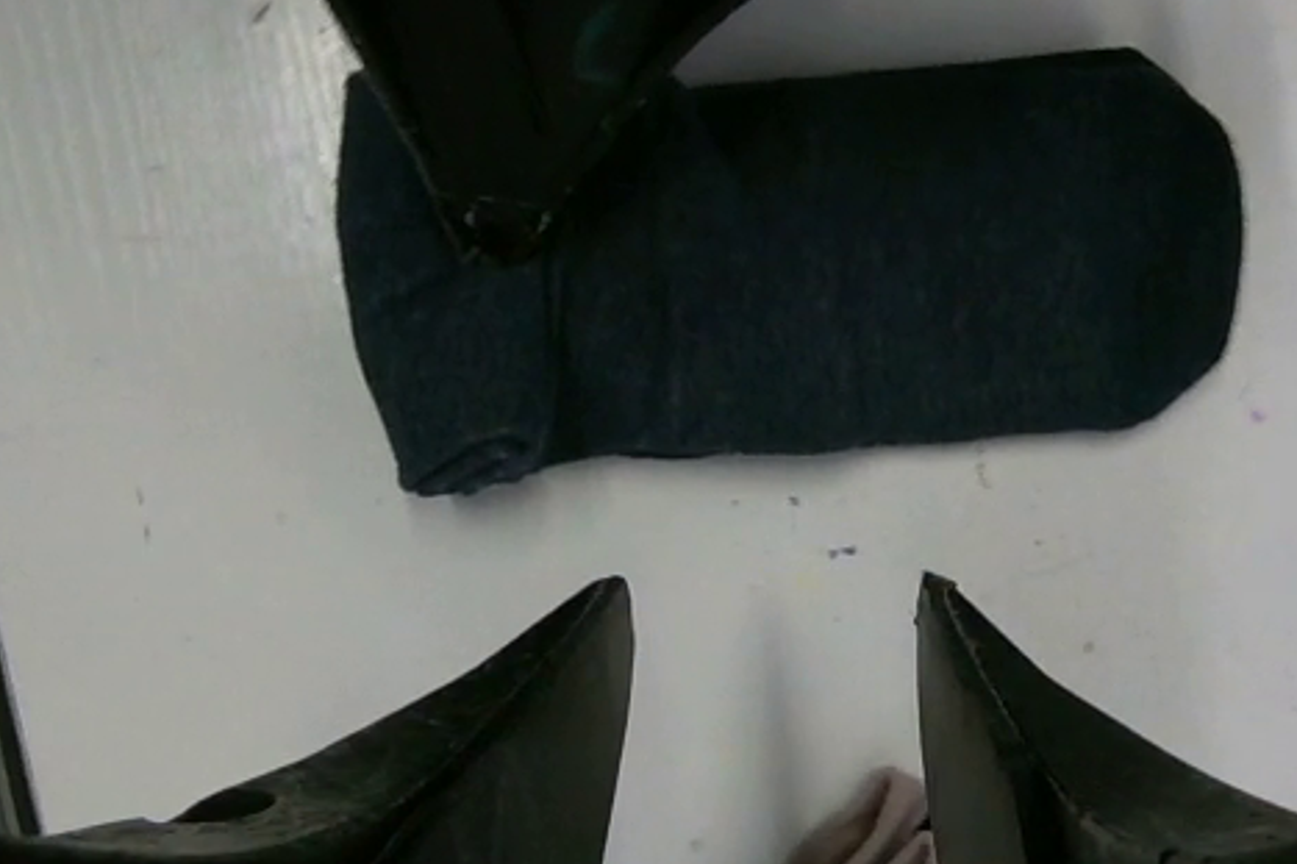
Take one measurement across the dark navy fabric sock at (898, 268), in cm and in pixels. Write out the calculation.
Physical size ~ 19.0 cm
Edge pixels: (347, 288), (1241, 257)
Apparent size = sqrt((1241 - 347)**2 + (288 - 257)**2) = 895 px
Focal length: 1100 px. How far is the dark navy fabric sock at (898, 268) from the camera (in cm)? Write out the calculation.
Distance = focal length * physical size / apparent size = 1100 * 19.0 / 895 = 23.4 cm
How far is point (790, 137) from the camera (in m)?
0.233
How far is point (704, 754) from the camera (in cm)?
24.9
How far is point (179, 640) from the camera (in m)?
0.233
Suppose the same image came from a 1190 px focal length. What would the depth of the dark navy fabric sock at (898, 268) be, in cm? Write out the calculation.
Distance = focal length * physical size / apparent size = 1190 * 19.0 / 895 = 25.3 cm
